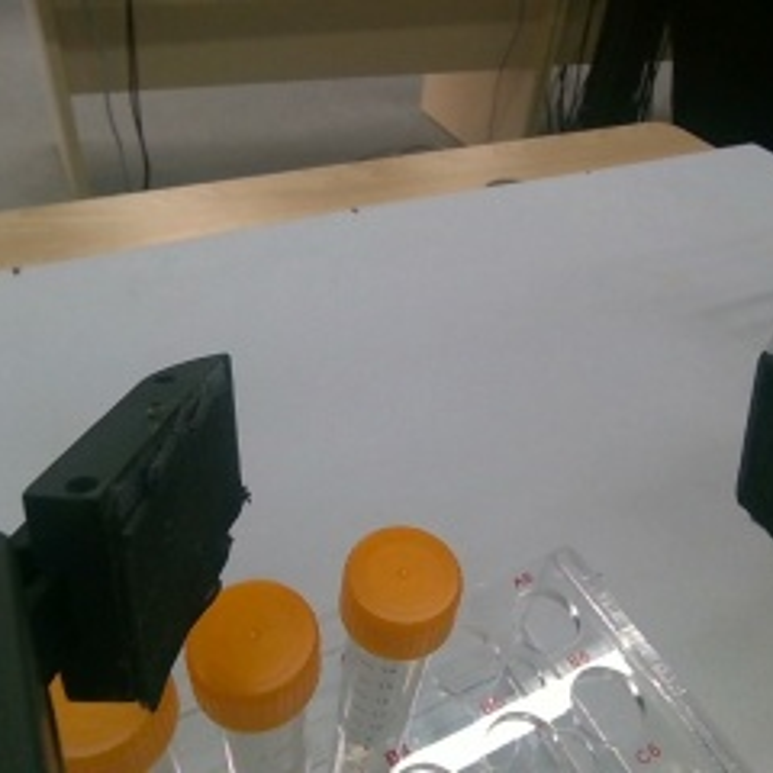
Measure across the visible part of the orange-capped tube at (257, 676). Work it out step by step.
Actual size ~ 1.9 cm
Edge pixels: (191, 676), (317, 676)
Size in pixels = 317 - 191 = 126 px
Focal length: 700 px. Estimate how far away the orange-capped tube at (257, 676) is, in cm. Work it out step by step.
Distance from the camera = focal length * actual size / size in pixels = 700 * 1.9 / 126 = 10.6 cm
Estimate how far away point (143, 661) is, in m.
0.07
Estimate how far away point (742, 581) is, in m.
0.27
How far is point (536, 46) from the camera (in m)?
1.74
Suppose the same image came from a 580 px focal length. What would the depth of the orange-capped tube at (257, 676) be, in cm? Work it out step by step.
Distance from the camera = focal length * actual size / size in pixels = 580 * 1.9 / 126 = 8.7 cm
